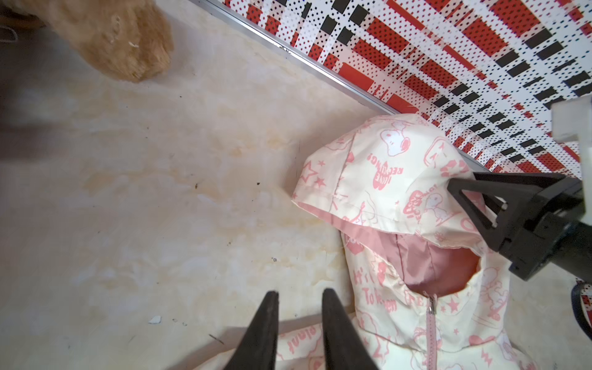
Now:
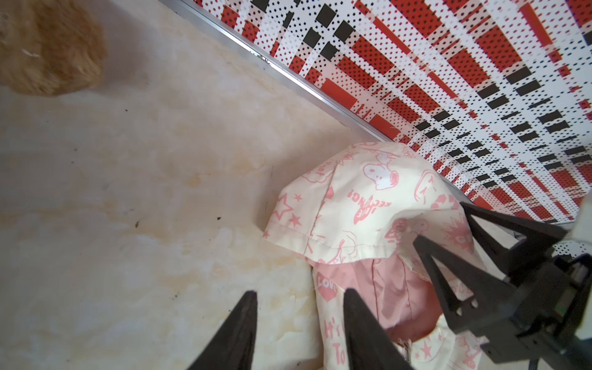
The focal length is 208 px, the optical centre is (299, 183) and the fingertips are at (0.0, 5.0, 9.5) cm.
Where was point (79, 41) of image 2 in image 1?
[158, 36]
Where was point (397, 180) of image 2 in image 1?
[408, 146]
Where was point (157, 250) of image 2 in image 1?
[213, 207]
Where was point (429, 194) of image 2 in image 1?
[439, 159]
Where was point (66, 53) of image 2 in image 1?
[150, 45]
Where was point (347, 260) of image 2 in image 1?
[368, 223]
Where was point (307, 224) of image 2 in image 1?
[331, 184]
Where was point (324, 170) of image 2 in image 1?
[344, 139]
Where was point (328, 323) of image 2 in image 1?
[357, 272]
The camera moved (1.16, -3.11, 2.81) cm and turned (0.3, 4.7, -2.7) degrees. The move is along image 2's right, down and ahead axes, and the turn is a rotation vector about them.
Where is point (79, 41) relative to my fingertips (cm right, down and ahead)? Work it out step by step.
Match in image 1: (158, 36)
Lens distortion: small
With the camera's turn undone = (158, 36) rotated by (-0.3, -4.7, 2.7) degrees = (140, 22)
Disparity in x = 140 - 79 = 61 px
Pixels from centre = 140 - 299 = -159 px
Depth = (focal length · move right - pixels from centre · move ahead) / disparity = (208 · 1.16 - (-159) · 2.81) / 61 = (241.28 - (-446.79)) / 61 = 688.07 / 61 = 11.3 cm
Right of the camera ≈ -12.0 cm
Down from the camera ≈ -7.2 cm
Offset = (right, down, depth) - fingertips = (-12.0, -7.2, 11.3) - (0.0, 5.0, 9.5) = (-12.0, -12.2, 1.8) cm
If I closed now, would that point be between the fingertips? no
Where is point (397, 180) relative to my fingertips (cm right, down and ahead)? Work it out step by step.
Match in image 1: (408, 146)
Lens distortion: small
With the camera's turn undone = (408, 146) rotated by (-0.3, -4.7, 2.7) degrees = (389, 153)
Disparity in y = 153 - 180 = -27 px
Pixels from centre = 153 - 183 = -30 px
Depth = (focal length · move down - pixels from centre · move ahead) / disparity = (208 · (-3.11) - (-30) · 2.81) / (-27) = (-646.88 - (-84.3)) / (-27) = -562.58 / (-27) = 20.8 cm
Right of the camera = (x - centre x) · depth / focal length = (397 - 299) · 20.8 / 208 = 9.8 cm
Down from the camera = (y - centre y) · depth / focal length = (180 - 183) · 20.8 / 208 = -0.3 cm
Offset = (right, down, depth) - fingertips = (9.8, -0.3, 20.8) - (0.0, 5.0, 9.5) = (9.8, -5.3, 11.3) cm
If I closed now, would that point be between the fingertips? no
